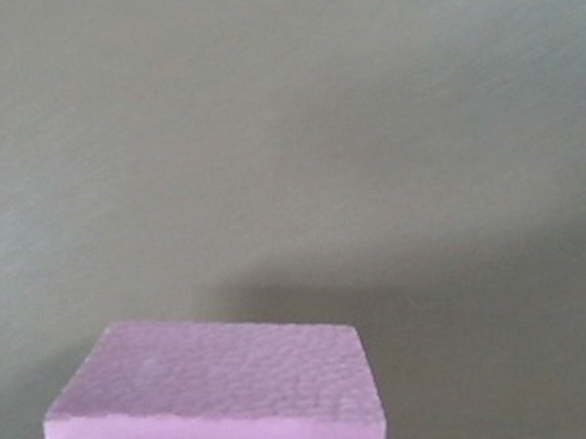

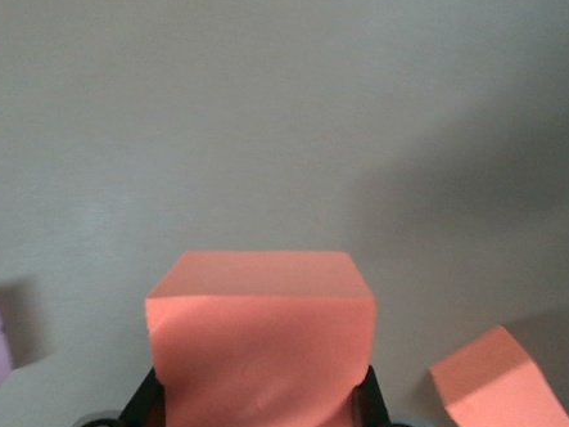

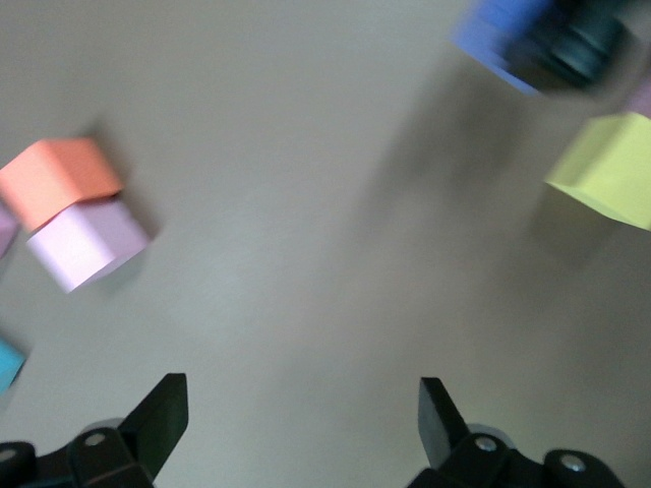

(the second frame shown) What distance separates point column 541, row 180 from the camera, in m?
Somewhere near 0.331 m.
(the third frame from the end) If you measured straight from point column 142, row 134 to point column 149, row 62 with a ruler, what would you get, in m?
Approximately 0.021 m.
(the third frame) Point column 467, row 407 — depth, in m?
It's about 0.410 m away.
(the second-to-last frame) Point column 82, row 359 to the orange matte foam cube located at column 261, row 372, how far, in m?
Approximately 0.297 m.
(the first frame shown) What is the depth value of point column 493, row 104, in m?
The camera is 0.237 m from point column 493, row 104.
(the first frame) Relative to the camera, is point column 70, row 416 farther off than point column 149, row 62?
no
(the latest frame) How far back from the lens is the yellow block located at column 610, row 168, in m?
It's roughly 0.273 m from the lens.
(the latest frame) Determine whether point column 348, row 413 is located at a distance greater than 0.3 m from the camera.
yes
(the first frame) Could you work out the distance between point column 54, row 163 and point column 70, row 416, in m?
Straight line: 0.122 m.
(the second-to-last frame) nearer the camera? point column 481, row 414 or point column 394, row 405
It's point column 481, row 414.
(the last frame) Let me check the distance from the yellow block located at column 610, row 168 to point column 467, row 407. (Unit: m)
I get 0.266 m.
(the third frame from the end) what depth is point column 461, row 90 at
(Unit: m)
Point column 461, row 90 sits about 0.236 m away.
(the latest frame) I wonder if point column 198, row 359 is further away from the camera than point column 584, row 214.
yes
